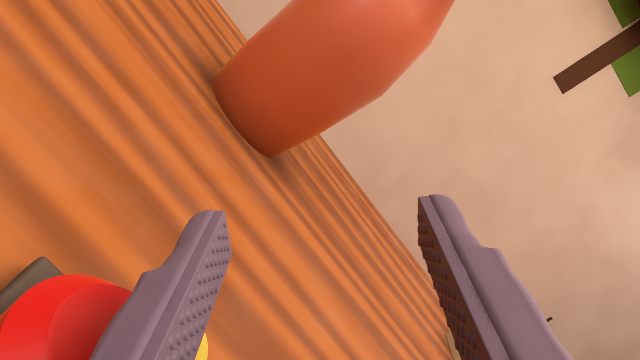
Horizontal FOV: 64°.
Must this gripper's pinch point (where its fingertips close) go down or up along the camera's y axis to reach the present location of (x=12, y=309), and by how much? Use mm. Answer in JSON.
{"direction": "down", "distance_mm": 19}

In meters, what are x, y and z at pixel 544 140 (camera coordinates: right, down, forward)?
(0.997, -0.175, 2.282)

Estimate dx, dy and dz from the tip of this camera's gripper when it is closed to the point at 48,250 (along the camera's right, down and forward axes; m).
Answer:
(-0.104, 0.012, 0.028)

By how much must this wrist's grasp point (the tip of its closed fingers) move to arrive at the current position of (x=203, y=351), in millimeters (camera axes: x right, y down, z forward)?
(-35, 35, -19)

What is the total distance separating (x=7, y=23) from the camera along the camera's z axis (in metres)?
0.258

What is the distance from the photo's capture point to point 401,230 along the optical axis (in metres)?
2.461

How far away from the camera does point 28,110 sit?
0.233m

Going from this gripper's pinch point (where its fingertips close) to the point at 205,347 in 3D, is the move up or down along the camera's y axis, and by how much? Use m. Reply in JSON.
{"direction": "down", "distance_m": 0.034}

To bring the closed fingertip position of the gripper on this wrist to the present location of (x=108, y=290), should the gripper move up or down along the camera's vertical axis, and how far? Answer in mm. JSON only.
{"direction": "down", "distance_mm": 19}

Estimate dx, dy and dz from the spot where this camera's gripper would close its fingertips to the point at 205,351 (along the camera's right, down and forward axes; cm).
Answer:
(-3.4, 3.5, -1.8)

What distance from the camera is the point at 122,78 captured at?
32.9 cm

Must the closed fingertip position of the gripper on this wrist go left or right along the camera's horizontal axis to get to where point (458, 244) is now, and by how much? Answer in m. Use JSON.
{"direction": "right", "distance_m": 0.034}

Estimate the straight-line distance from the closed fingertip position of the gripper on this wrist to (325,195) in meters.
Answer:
0.420

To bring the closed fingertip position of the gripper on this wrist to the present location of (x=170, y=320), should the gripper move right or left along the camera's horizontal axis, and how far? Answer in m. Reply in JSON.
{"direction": "left", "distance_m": 0.033}

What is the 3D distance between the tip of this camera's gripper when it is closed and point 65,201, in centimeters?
12.1

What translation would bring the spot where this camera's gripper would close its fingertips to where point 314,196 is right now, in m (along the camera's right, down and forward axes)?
(-0.007, 0.002, 0.379)

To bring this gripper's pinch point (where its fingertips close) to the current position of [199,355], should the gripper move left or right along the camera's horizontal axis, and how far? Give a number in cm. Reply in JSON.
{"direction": "left", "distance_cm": 3.5}
